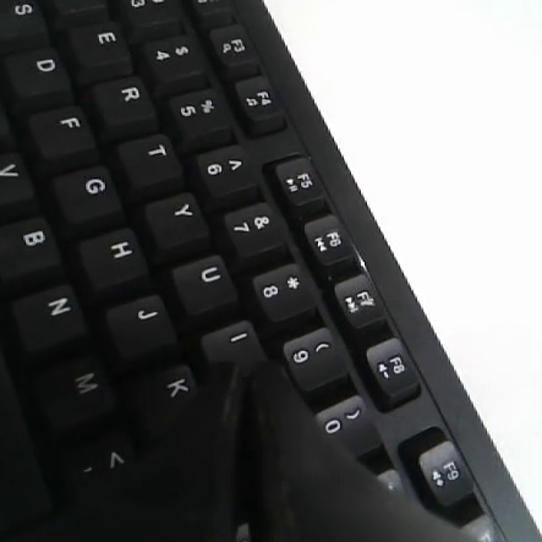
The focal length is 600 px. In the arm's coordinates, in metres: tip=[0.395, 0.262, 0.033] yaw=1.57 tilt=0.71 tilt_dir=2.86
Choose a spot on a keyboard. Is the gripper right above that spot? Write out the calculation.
Keyboard: at (107, 204)
Spot straight below the gripper: (217, 442)
Error right in the picture ≈ -0.030 m
Error up in the picture ≈ 0.059 m
Picture right, in the arm's axes = (cos(yaw), sin(yaw)) = (cos(1.57), sin(1.57)) = (0.001, 1.000)
Picture up, in the arm's axes = (-sin(yaw), cos(yaw)) = (-1.000, 0.001)
Move = error right * picture right + error up * picture up = -0.030 * (0.001, 1.000) + 0.059 * (-1.000, 0.001) = (-0.059, -0.030) m
Goal = tip + move = (0.395, 0.262) + (-0.059, -0.030) = (0.336, 0.232) m
Distance to move = sqrt((-0.059)^2 + (-0.030)^2) = 0.066 m
Lined up (within 0.02 m)? 0.066 >= 0.02, so no
